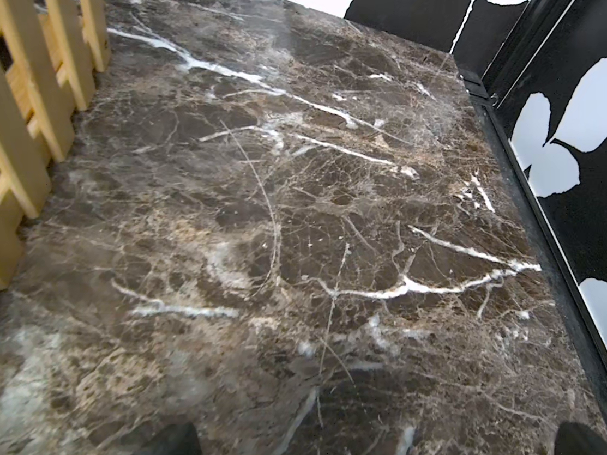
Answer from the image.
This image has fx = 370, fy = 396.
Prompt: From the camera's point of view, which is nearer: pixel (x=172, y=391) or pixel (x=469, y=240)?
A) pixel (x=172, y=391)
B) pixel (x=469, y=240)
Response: A)

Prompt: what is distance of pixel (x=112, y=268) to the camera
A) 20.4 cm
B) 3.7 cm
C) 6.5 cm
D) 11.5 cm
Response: A)

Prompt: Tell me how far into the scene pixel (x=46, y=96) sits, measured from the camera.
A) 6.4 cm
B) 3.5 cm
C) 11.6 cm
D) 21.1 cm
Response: D)

